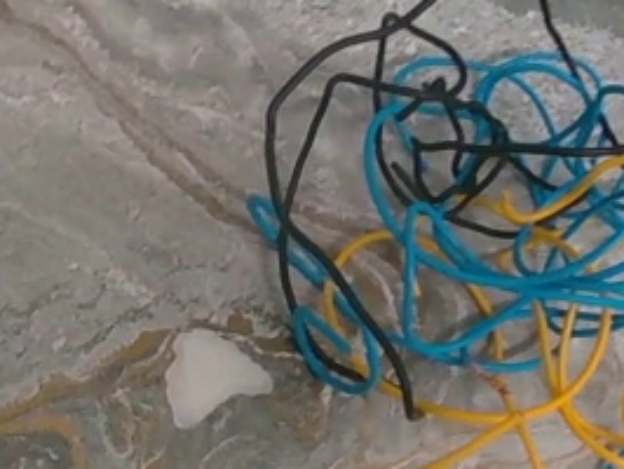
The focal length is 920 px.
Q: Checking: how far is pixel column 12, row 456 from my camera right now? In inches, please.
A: Approximately 6.6 in.
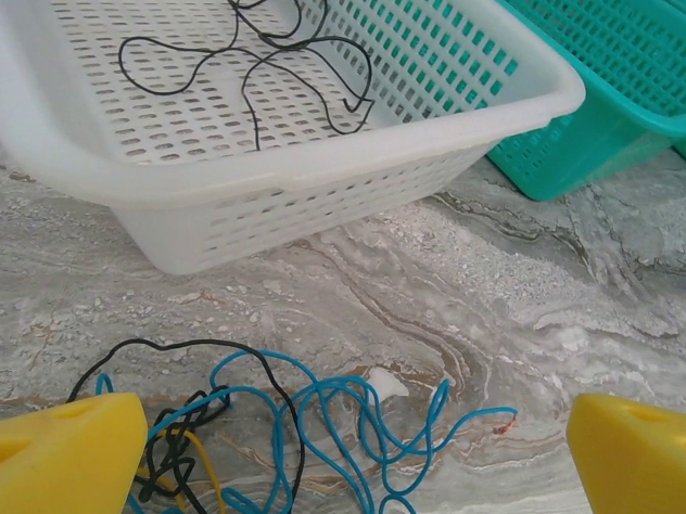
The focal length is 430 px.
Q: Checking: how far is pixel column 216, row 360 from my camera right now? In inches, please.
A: Approximately 7.6 in.
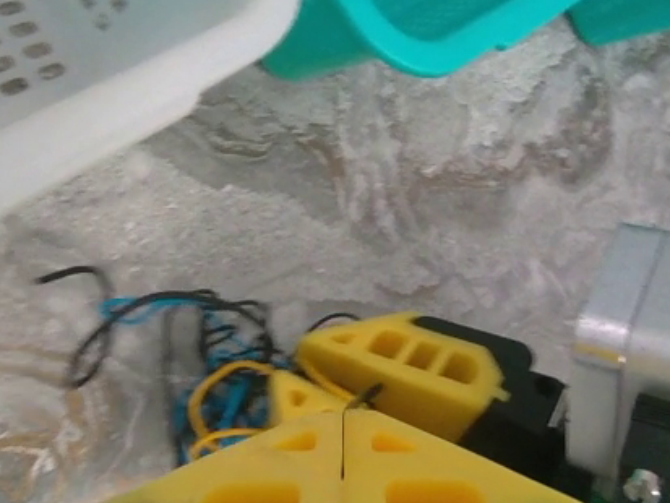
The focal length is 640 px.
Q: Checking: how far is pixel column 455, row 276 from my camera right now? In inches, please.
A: Approximately 13.6 in.
